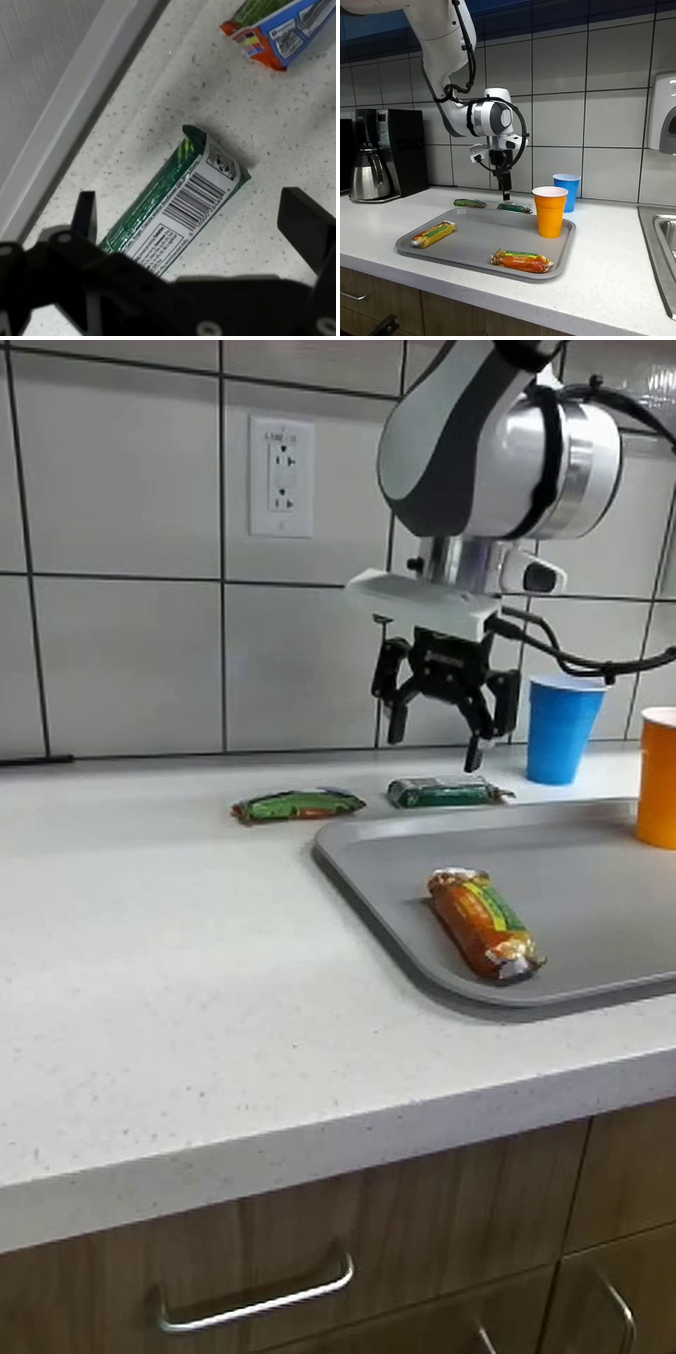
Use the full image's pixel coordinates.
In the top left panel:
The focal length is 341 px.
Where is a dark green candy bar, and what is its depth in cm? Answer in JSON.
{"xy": [177, 205], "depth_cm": 20.0}
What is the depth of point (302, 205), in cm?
13.8
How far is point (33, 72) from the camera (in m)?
0.18
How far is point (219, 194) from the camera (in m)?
0.20
